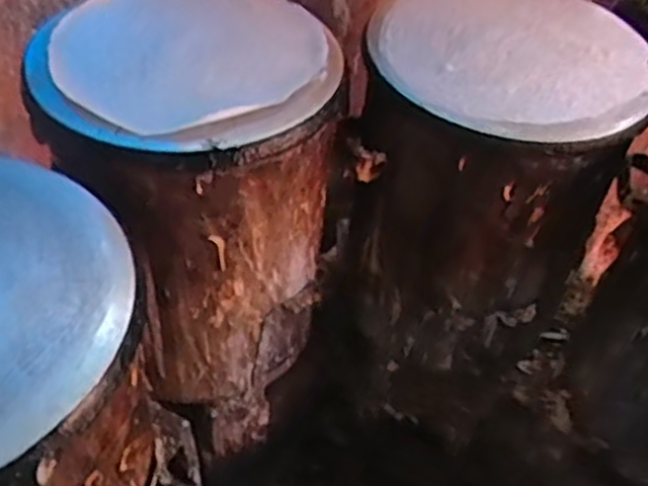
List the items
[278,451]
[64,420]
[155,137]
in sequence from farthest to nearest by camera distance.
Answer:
1. [278,451]
2. [155,137]
3. [64,420]

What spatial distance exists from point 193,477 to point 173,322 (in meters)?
0.32

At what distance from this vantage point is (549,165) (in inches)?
36.09

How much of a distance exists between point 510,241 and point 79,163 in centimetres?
55.8

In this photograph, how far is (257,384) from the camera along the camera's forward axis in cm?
117.8

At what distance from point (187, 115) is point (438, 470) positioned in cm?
87.1

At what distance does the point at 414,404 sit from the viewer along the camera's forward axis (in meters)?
1.35

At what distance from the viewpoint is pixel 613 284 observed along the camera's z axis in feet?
3.83

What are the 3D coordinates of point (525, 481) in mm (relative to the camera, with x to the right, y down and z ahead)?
(358, 425, 1333)

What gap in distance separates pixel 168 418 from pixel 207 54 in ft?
1.65

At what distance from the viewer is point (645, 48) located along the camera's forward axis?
3.365 feet

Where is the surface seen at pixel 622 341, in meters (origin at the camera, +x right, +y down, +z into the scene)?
(0.425, 0.140, 1.064)

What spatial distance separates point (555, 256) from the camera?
3.588 feet

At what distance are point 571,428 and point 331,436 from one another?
430 mm

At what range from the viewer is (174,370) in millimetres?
1108

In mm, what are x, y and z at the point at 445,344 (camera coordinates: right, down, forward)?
(193, 160, 1185)

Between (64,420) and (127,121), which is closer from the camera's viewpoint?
(64,420)

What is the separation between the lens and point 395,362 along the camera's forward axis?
125.2 cm

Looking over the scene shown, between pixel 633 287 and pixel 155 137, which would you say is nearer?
pixel 155 137

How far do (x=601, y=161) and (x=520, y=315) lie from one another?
0.29 m

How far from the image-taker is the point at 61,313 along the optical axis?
63.3 cm

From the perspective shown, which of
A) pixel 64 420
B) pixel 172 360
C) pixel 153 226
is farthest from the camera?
pixel 172 360

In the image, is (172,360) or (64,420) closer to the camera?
(64,420)
